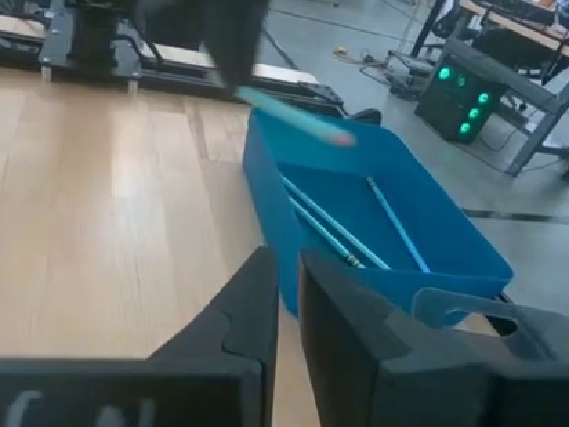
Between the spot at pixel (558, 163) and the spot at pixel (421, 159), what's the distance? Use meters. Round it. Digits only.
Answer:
1.43
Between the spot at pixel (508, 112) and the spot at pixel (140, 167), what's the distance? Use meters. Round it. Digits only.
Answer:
3.64
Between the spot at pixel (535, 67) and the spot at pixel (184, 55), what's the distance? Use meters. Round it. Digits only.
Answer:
3.24
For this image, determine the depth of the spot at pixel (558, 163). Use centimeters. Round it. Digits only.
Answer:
361
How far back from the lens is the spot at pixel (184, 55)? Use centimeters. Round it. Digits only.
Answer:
69
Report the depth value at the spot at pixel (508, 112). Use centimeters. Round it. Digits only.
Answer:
351
